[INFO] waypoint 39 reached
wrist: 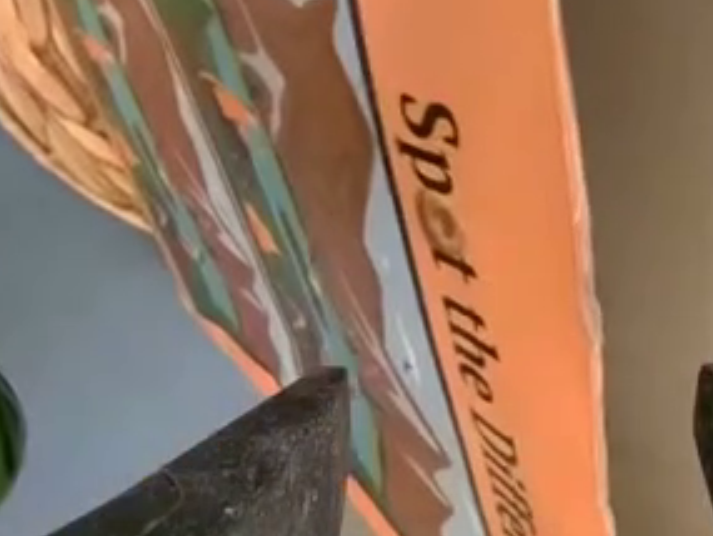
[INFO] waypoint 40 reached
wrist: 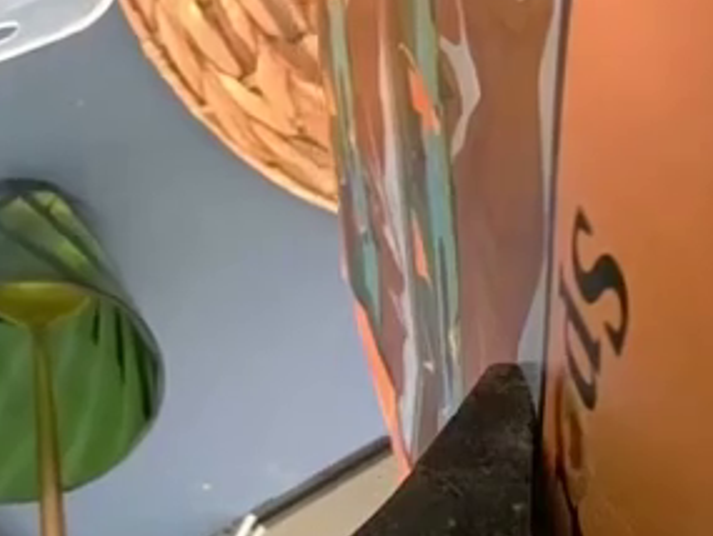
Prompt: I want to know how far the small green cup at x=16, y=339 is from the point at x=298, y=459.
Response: ~7.2 inches

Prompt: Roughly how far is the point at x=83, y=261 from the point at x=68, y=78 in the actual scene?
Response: ~3.7 inches

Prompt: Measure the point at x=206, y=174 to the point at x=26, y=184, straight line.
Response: ~2.9 inches

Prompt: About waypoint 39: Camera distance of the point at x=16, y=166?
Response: ~14.3 inches

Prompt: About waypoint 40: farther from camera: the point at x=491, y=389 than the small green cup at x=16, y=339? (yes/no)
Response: no

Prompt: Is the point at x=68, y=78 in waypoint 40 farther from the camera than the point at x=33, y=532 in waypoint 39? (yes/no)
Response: no

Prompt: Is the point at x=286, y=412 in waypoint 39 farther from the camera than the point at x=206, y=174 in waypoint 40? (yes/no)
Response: no

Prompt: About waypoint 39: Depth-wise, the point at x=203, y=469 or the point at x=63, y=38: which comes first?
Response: the point at x=203, y=469

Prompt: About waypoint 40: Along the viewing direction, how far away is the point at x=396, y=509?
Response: ~2.5 inches

